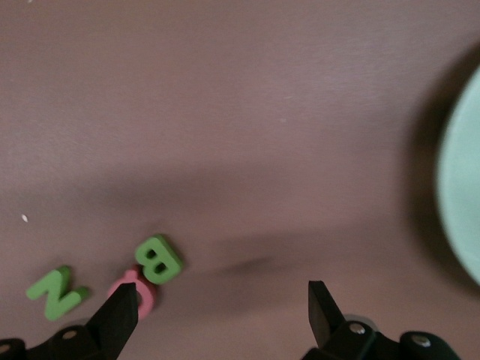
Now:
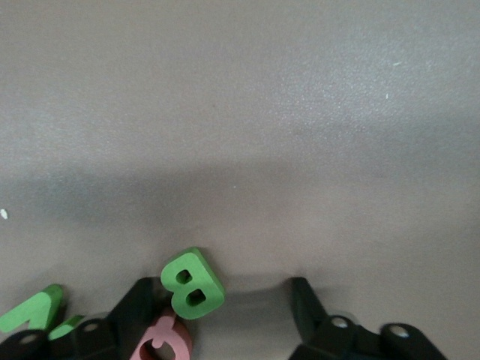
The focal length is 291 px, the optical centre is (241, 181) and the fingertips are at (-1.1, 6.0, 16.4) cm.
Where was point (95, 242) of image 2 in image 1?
[90, 234]
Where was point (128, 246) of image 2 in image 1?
[113, 235]
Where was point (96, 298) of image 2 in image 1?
[93, 273]
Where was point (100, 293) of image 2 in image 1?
[96, 270]
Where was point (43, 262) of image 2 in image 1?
[54, 249]
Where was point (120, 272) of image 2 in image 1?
[109, 254]
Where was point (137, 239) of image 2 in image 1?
[119, 230]
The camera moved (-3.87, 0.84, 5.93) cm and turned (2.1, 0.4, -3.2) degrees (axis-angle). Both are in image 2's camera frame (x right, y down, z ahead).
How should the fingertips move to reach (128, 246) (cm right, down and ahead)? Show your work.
In image 1: (113, 235)
Lens distortion: small, but the shift is too small to rely on once the turn is undone
Depth by eye: about 14.5 cm
Right of the camera = (x - centre x) * depth / focal length = (128 - 241) * 14.5 / 291 = -5.6 cm
Down from the camera = (y - centre y) * depth / focal length = (246 - 181) * 14.5 / 291 = 3.2 cm
Offset = (right, down, depth) - fingertips = (-5.6, 3.2, 14.5) - (-1.1, 6.0, 16.4) = (-4.5, -2.8, -1.9) cm
If I closed now, would that point be between the fingertips? no
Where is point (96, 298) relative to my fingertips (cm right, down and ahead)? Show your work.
In image 1: (93, 273)
Lens distortion: small
With the camera's turn undone = (93, 273) rotated by (-2.1, -0.4, 3.2) degrees = (83, 277)
Parallax in y = 277 - 298 = -21 px
Pixels from centre = 277 - 181 = 96 px
Depth = (focal length * move down - pixels from centre * move ahead) / parallax = (291 * 0.84 - 96 * 5.93) / (-21) = (244.44 - 569.28) / (-21) = -324.84 / (-21) = 15.5 cm
Right of the camera = (x - centre x) * depth / focal length = (96 - 241) * 15.5 / 291 = -7.7 cm
Down from the camera = (y - centre y) * depth / focal length = (298 - 181) * 15.5 / 291 = 6.2 cm
Offset = (right, down, depth) - fingertips = (-7.7, 6.2, 15.5) - (-1.1, 6.0, 16.4) = (-6.6, 0.2, -0.9) cm
If I closed now, would that point be between the fingertips? no
